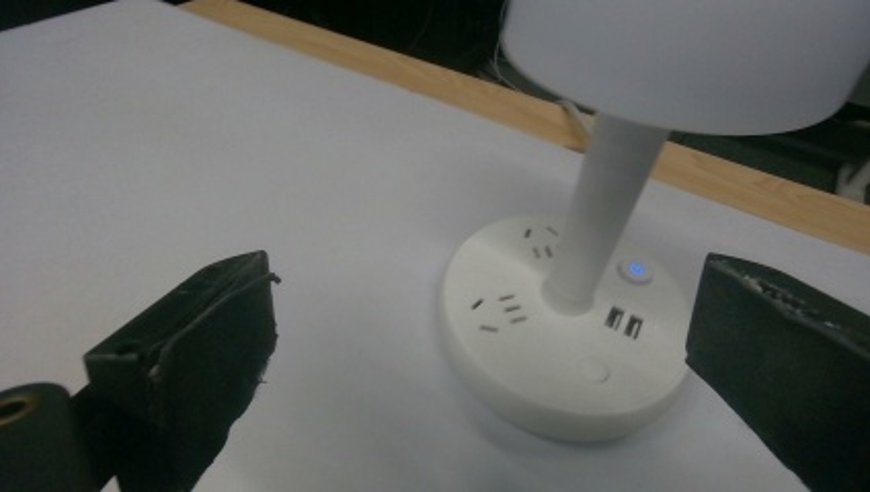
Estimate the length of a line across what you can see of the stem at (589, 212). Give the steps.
True size ≈ 2.1 cm
Opposite edges: (571, 205), (624, 225)
Size in pixels = √((624 − 571)² + (225 − 205)²) = 57 px
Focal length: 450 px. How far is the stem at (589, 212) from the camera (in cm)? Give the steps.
Depth = focal length × true size / size in pixels = 450 × 2.1 / 57 = 16.6 cm
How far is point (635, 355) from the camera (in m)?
0.19
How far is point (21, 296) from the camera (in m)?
0.23
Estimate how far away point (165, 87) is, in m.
0.38
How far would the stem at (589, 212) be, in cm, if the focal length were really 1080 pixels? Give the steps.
Depth = focal length × true size / size in pixels = 1080 × 2.1 / 57 = 39.8 cm
